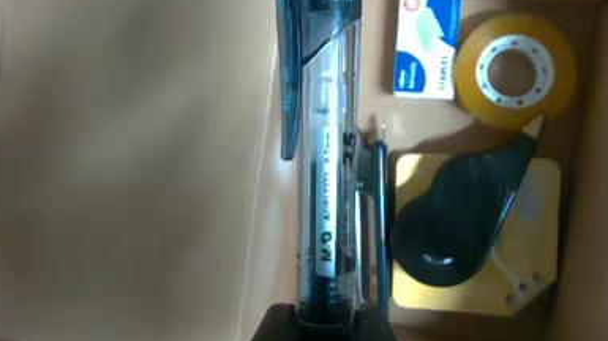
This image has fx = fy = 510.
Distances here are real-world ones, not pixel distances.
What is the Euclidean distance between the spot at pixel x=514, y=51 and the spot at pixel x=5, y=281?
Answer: Best guess: 25.0 cm.
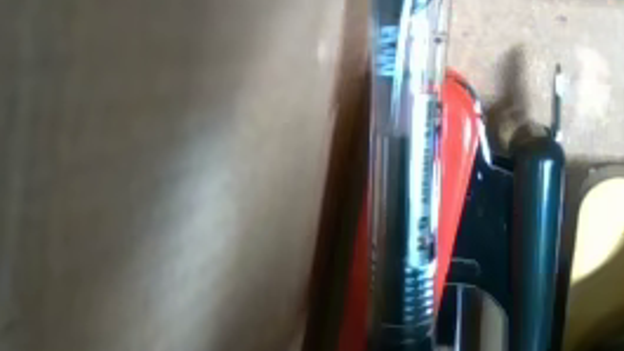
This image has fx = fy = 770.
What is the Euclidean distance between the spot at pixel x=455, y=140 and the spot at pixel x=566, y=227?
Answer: Best guess: 2.8 cm.
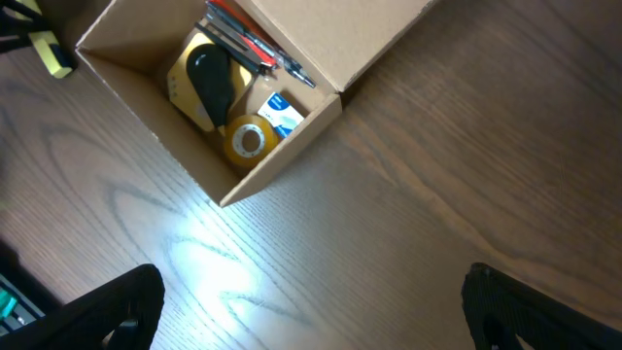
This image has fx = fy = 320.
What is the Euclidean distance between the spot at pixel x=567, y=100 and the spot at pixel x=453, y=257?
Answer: Best guess: 19.1 cm.
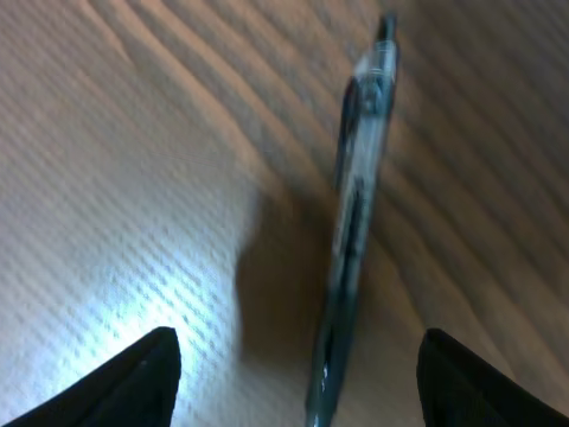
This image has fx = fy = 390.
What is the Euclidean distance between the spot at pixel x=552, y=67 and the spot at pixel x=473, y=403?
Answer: Best guess: 11.7 cm.
